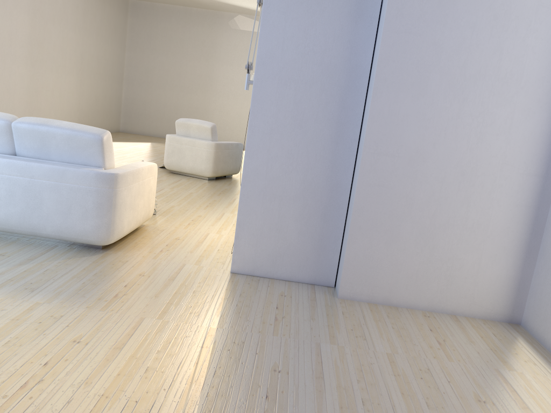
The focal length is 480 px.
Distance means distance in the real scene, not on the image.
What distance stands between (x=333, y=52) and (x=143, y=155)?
21.8ft

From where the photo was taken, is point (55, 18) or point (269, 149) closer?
point (269, 149)

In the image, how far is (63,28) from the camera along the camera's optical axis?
968 cm

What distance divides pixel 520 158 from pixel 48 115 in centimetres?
913

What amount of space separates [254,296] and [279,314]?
0.27 meters

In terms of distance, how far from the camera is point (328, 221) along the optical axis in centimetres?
316

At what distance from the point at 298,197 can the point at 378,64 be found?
96 cm

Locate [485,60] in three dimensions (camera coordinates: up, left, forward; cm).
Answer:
(84, -121, 275)

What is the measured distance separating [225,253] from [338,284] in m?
0.98

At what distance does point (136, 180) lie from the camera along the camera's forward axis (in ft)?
11.7

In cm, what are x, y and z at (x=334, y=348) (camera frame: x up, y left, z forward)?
(-71, -29, 238)

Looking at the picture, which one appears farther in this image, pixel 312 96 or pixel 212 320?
pixel 312 96

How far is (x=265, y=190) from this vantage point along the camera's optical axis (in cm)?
315

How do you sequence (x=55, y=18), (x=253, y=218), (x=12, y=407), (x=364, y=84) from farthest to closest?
(x=55, y=18) > (x=253, y=218) > (x=364, y=84) > (x=12, y=407)

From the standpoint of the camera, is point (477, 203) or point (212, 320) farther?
point (477, 203)

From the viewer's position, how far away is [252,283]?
3114 mm

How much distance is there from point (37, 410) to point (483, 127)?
2633 mm

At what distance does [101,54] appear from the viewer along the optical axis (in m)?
11.6

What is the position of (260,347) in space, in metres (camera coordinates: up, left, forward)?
(-0.68, 0.07, 2.29)

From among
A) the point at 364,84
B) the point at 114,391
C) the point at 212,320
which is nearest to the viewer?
the point at 114,391

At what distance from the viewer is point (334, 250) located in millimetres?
3198

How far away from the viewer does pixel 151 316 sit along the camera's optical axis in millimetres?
2456

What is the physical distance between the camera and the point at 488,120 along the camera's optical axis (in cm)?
281
